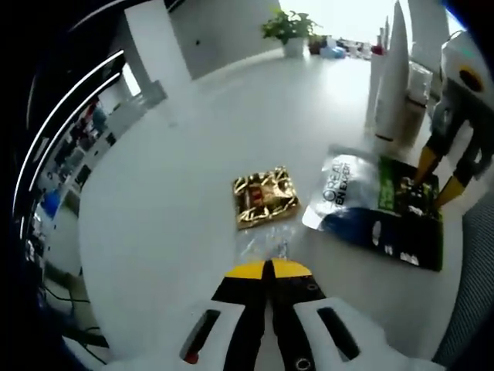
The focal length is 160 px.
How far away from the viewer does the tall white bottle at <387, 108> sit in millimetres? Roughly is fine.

109

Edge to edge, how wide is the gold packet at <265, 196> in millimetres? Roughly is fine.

62

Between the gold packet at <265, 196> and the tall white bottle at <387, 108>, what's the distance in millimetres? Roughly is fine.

155

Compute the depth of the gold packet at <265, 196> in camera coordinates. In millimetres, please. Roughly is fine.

164

